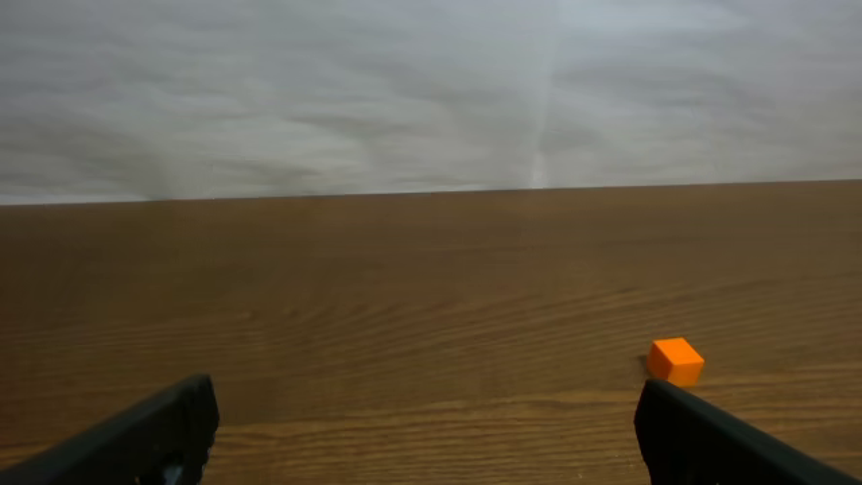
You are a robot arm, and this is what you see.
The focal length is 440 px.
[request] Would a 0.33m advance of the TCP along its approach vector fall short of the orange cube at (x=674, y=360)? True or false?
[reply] False
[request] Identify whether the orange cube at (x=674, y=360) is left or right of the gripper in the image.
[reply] Right
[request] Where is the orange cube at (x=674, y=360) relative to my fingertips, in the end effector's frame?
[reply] 0.175m right; 0.146m down; 0.189m forward
